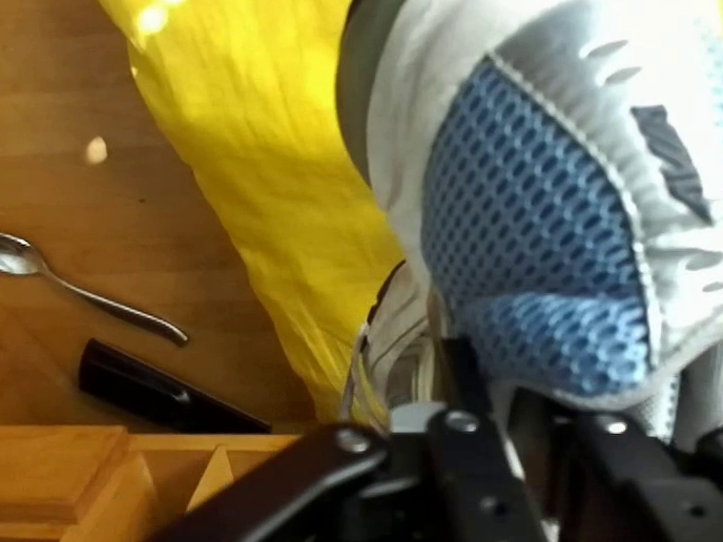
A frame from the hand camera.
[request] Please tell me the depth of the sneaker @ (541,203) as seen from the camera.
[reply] 14.0 cm
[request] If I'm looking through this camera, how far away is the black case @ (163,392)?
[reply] 70.6 cm
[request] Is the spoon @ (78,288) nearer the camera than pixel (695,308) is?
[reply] no
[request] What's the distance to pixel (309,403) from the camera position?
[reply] 71.8 cm
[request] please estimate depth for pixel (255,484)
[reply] 10.8 cm
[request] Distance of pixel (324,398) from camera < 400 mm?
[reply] no
